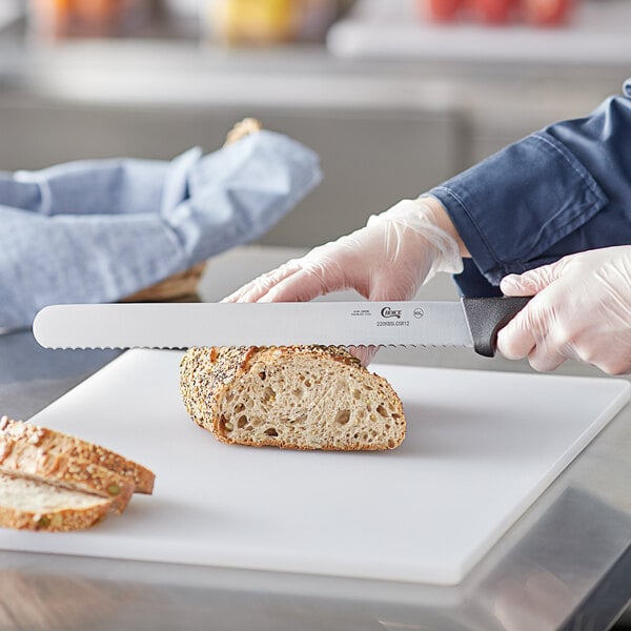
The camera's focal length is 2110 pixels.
distance camera to pixel column 363, row 426 ... 1.46 m
deeper of pixel column 308, row 513 and the latex glove seen at column 366, row 263 ... the latex glove seen at column 366, row 263
camera-to-bread knife distance ... 1.46 m
measured depth of pixel column 603, row 397 ... 1.56 m
